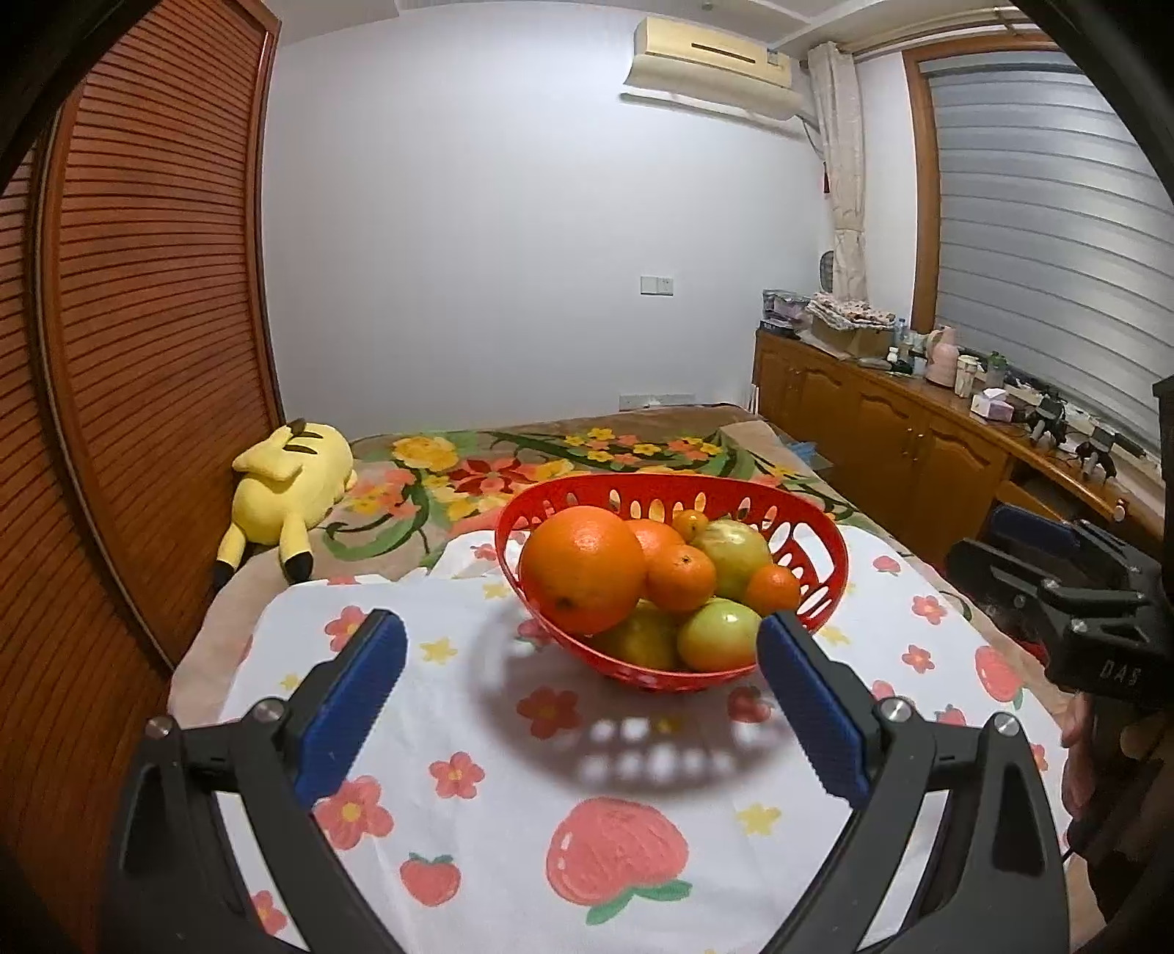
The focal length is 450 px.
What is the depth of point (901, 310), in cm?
158.8
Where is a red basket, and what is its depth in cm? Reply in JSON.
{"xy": [629, 494], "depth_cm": 41.0}
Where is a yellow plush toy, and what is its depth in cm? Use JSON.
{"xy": [299, 472], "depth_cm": 83.7}
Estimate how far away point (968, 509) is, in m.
1.048
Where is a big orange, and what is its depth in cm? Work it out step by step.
Position in the image: (580, 568)
Opposite edges: (545, 521), (623, 619)
Size in pixels = √((623 − 545)² + (619 − 521)²) = 125 px
Physical size ≈ 7.4 cm
Distance = focal length × physical size ÷ size in pixels = 450 × 7.4 ÷ 125 = 26.6 cm
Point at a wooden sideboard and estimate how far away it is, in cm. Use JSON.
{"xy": [927, 468], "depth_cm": 122.6}
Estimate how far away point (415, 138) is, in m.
1.445
